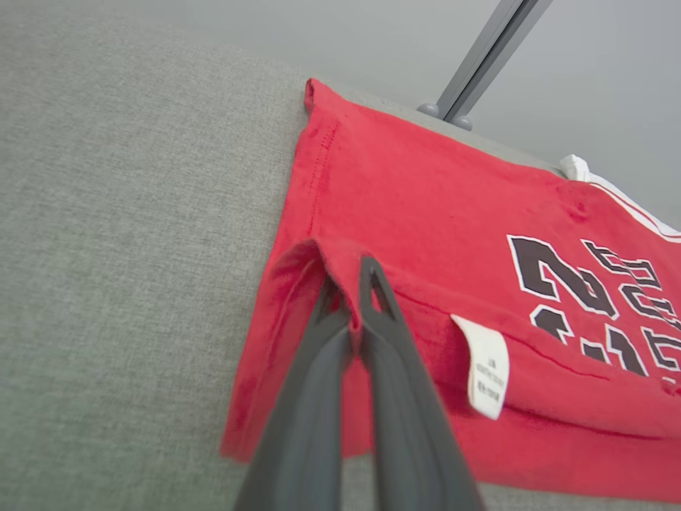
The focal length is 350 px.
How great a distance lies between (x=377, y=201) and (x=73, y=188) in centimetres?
14.2

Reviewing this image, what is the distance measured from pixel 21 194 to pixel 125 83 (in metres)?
0.09

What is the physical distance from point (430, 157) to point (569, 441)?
19.0 centimetres

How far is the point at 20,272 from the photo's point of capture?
125 millimetres

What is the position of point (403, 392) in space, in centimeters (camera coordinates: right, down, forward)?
(1.2, 2.6, 6.5)

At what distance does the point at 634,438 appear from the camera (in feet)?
0.53

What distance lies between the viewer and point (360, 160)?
214 mm

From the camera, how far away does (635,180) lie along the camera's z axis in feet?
2.12

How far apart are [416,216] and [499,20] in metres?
0.44

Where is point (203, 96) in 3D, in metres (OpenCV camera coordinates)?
(-0.082, -0.095, 0.208)

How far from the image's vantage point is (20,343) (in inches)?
4.48

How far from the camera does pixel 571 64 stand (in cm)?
49.2

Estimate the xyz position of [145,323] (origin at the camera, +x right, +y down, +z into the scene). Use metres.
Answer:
(-0.069, 0.024, 0.127)

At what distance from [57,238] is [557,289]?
0.25 metres

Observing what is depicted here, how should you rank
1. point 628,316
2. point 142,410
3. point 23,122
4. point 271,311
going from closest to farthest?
point 142,410 < point 271,311 < point 23,122 < point 628,316

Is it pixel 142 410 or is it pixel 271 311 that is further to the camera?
pixel 271 311

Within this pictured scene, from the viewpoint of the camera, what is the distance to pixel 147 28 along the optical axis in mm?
240

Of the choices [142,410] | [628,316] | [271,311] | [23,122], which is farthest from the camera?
[628,316]

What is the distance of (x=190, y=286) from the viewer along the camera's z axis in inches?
5.48

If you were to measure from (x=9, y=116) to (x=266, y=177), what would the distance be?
117 mm

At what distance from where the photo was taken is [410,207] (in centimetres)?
20.7

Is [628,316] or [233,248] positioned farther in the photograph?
[628,316]

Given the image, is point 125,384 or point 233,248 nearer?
point 125,384
